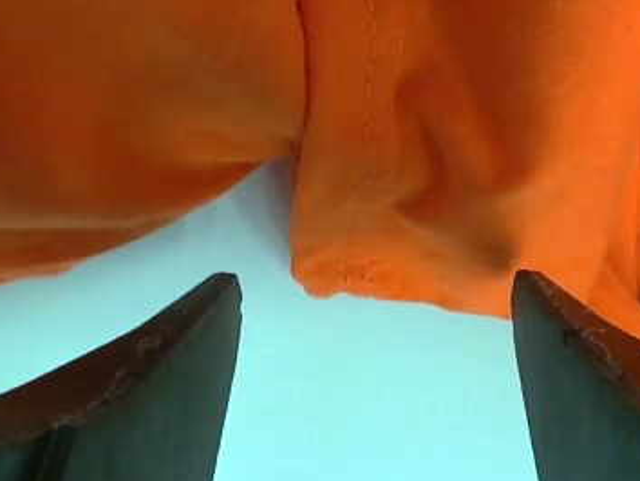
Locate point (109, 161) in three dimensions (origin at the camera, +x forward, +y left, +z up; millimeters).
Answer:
(113, 33, 12)

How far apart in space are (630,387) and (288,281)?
0.355 feet

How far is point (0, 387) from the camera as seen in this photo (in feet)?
0.54

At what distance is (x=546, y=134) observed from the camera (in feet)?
0.40

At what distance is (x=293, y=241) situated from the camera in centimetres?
14.9

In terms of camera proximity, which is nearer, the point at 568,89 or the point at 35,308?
the point at 568,89

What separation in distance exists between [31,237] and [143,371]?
42 millimetres

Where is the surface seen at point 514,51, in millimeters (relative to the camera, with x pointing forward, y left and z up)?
(116, -33, 32)

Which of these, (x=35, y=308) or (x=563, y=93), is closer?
(x=563, y=93)

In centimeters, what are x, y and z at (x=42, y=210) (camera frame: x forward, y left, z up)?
(10.9, 4.1, 0.5)

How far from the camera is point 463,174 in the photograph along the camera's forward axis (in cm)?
13.0

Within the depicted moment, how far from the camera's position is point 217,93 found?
113 mm

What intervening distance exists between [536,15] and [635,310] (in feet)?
0.42

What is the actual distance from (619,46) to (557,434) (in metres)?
0.07

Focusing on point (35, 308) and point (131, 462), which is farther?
point (35, 308)

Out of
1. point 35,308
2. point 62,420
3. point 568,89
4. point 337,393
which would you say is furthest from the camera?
point 337,393

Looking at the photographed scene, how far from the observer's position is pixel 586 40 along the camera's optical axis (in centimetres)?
11.3

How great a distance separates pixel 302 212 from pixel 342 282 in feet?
0.08

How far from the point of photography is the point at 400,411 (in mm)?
222

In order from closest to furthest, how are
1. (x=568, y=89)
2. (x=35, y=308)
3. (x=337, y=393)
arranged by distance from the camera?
(x=568, y=89)
(x=35, y=308)
(x=337, y=393)

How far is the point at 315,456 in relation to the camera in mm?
216

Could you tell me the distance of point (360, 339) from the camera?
20.1 cm

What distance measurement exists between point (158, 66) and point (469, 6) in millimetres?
52
